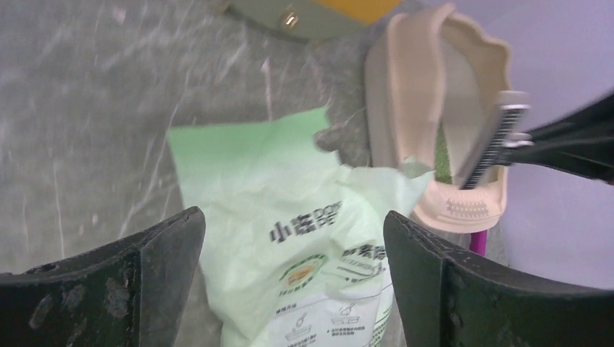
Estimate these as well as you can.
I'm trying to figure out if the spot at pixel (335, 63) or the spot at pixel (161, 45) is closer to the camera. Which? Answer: The spot at pixel (161, 45).
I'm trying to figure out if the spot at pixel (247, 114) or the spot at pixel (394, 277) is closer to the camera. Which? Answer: The spot at pixel (394, 277).
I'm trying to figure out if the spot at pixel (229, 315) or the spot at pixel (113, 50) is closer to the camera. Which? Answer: The spot at pixel (229, 315).
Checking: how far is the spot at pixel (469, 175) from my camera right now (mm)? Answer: 348 millimeters.
